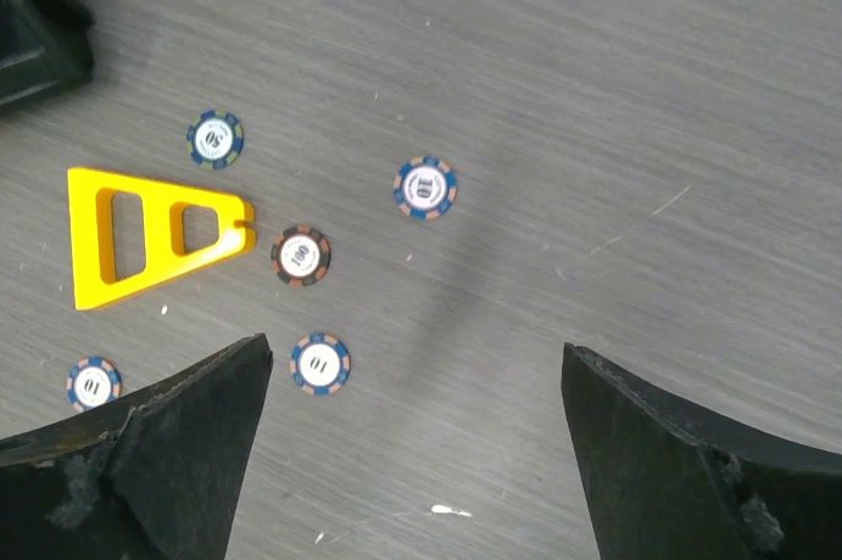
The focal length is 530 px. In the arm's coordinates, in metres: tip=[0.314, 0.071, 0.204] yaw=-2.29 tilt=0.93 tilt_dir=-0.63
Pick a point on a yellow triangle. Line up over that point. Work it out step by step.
Yellow triangle: at (95, 185)
Spot straight below the gripper: (453, 334)
Offset right in the picture ~ -0.240 m
Offset up in the picture ~ 0.098 m
Picture right, in the arm's axes = (cos(yaw), sin(yaw)) = (cos(-2.29), sin(-2.29)) = (-0.659, -0.752)
Picture up, in the arm's axes = (-sin(yaw), cos(yaw)) = (0.752, -0.659)
Move = offset right * picture right + offset up * picture up = -0.240 * (-0.659, -0.752) + 0.098 * (0.752, -0.659) = (0.232, 0.116) m
Goal = tip + move = (0.314, 0.071) + (0.232, 0.116) = (0.546, 0.187) m
Length of the move = sqrt(0.232**2 + 0.116**2) = 0.259 m
Lined up before moving (within 0.02 m)? 0.259 >= 0.02, so no
